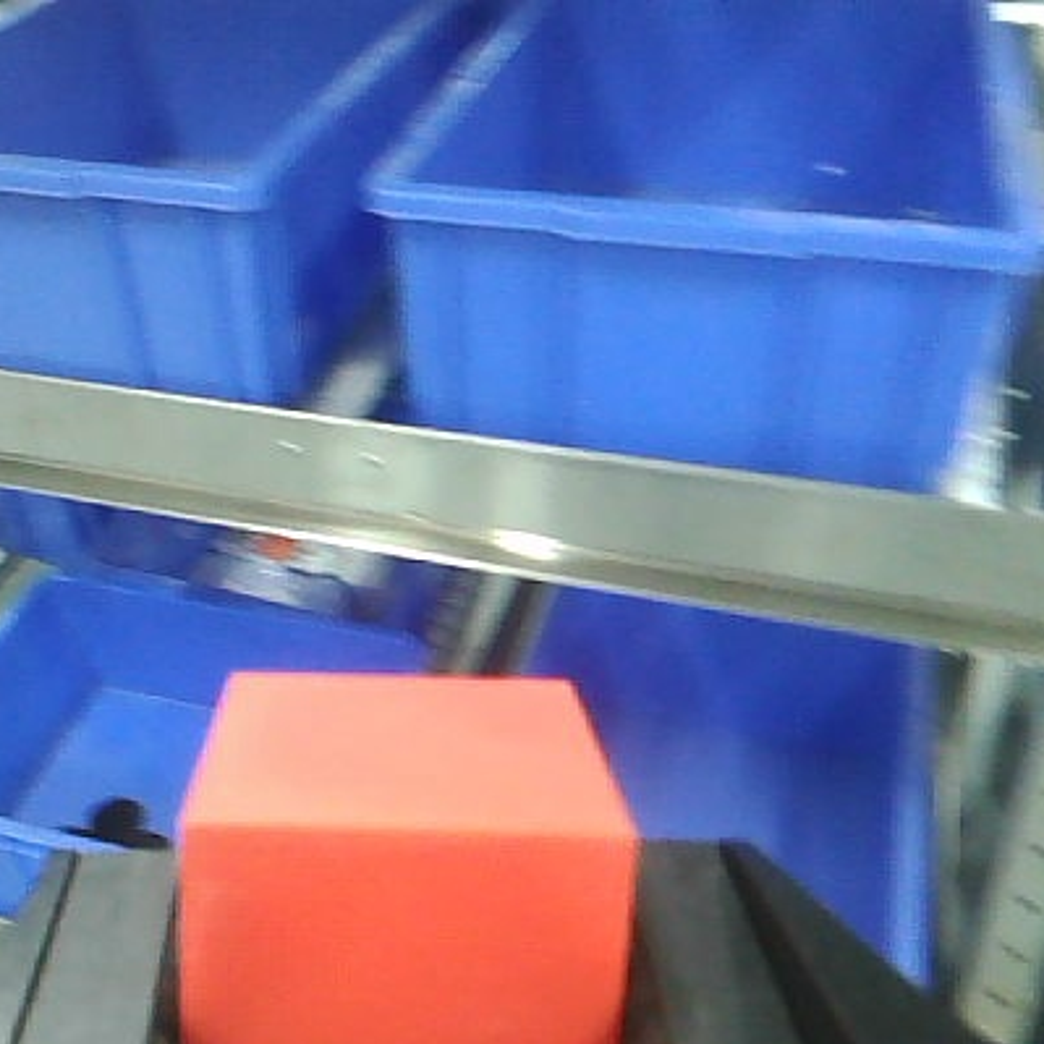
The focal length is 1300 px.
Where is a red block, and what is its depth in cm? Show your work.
Position in the image: (404, 940)
Edges: (178, 936), (628, 947)
Size in pixels = √((628 − 178)² + (947 − 936)²) = 450 px
Real size ≈ 3.5 cm
Distance from the camera = focal length × real size / size in pixels = 1300 × 3.5 / 450 = 10.1 cm
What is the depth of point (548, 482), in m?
0.79
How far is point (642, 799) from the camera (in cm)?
143.5
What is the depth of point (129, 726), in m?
1.57
